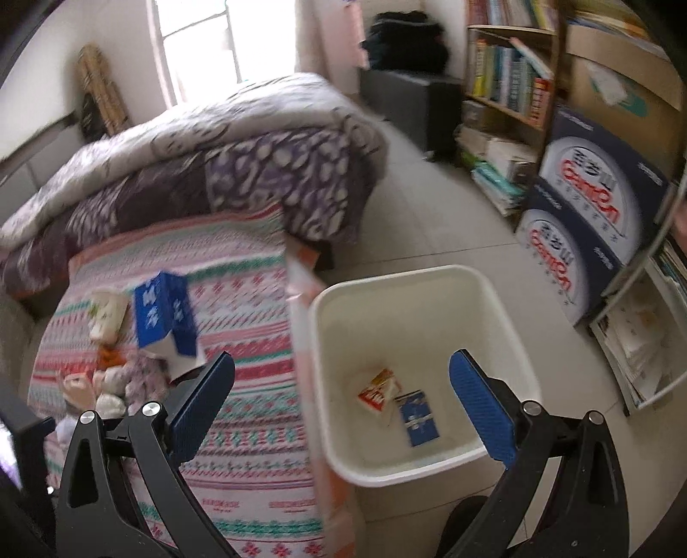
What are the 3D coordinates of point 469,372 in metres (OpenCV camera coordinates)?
(0.047, 0.035, 0.087)

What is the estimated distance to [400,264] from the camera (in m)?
0.69

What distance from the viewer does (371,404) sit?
41.4 centimetres

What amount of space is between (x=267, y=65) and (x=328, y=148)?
86.70 inches

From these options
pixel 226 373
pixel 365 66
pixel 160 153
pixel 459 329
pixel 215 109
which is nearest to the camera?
pixel 226 373

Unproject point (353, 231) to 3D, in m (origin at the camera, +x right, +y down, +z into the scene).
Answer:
(0.020, -0.098, 0.528)

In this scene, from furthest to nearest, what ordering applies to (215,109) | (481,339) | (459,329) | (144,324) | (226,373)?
(215,109), (459,329), (481,339), (144,324), (226,373)

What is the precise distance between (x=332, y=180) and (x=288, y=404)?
0.38 meters

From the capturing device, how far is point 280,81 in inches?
42.36

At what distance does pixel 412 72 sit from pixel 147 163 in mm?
1339

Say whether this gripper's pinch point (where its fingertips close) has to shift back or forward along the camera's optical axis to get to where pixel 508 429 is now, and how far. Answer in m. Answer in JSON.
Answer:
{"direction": "back", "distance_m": 0.072}

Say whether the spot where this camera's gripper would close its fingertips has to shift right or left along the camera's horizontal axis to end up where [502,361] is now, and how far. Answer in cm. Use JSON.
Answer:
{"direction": "right", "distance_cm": 18.8}

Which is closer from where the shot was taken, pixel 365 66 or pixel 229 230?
pixel 229 230

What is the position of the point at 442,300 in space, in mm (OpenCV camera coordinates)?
(133, 27, 339)

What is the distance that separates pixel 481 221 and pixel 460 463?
798mm

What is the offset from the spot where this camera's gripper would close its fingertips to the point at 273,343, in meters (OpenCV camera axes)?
(-0.075, 0.030, 0.138)

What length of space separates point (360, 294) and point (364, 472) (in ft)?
0.65

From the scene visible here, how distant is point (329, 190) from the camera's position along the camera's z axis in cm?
45.5

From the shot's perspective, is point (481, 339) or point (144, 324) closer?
point (144, 324)

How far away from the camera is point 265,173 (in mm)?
438

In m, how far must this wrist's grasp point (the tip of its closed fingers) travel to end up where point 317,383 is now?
0.13

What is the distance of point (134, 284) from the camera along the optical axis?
0.33 meters

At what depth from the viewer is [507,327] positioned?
25.8 centimetres

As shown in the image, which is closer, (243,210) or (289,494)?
(289,494)

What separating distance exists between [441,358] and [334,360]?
0.656 ft

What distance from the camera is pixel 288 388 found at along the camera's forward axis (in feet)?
0.77

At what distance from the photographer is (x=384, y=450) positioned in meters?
0.38
